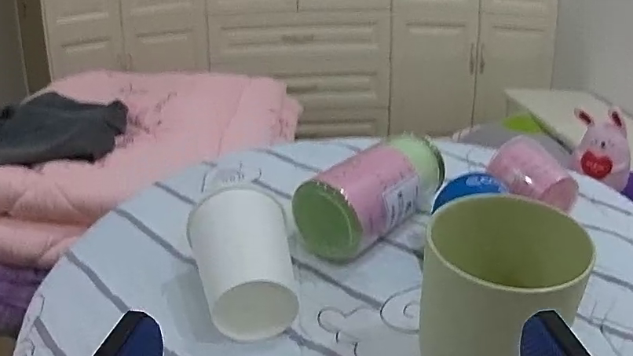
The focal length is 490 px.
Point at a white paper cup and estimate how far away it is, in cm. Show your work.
Position in the image: (237, 227)
Opposite edges: (198, 270), (290, 255)
Apparent span = sqrt((290 - 198)^2 + (270 - 255)^2) = 93 px
Physical span: about 5.8 cm
Distance from the camera = focal length * physical span / apparent span = 490 * 5.8 / 93 = 30.6 cm
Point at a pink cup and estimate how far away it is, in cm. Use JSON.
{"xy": [521, 163], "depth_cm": 40.0}
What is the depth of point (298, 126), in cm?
215.8
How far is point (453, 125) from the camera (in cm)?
219.8
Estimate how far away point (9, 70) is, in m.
2.931
